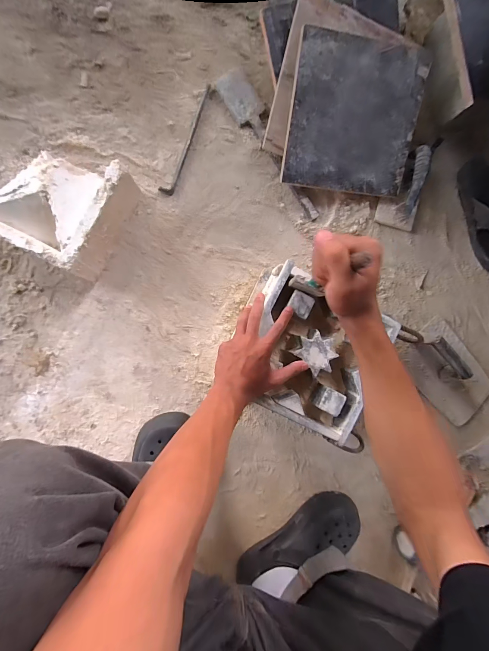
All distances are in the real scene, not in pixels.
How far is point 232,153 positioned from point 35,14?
0.446 meters

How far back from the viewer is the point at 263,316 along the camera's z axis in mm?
465

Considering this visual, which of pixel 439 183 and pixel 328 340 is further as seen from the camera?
pixel 439 183

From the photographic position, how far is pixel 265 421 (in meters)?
0.604

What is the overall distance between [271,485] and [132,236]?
583 mm

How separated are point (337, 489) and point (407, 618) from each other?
0.246m

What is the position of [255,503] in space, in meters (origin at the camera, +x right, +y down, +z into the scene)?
(0.022, 0.370, 0.599)

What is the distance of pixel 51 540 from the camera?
16.4 centimetres

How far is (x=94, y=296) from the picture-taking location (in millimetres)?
559

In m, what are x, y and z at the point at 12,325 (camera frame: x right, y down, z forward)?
(-0.438, 0.000, 0.545)

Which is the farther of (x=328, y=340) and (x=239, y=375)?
(x=328, y=340)

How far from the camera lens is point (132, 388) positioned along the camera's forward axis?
0.564m

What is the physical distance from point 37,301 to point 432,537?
0.691m

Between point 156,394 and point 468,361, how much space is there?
674 mm

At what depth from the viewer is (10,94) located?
1.772ft

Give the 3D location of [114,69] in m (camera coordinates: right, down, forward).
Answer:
(-0.252, -0.498, 0.558)

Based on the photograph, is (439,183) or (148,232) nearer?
(148,232)

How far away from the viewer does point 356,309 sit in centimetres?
30.1

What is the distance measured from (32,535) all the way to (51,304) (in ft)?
1.619

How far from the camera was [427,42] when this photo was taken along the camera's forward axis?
1.950ft

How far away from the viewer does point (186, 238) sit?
574mm

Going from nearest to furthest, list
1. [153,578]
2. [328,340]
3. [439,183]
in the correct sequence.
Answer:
[153,578] < [328,340] < [439,183]

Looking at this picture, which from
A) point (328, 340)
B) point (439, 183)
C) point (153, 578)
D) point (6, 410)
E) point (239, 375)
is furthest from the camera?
point (439, 183)
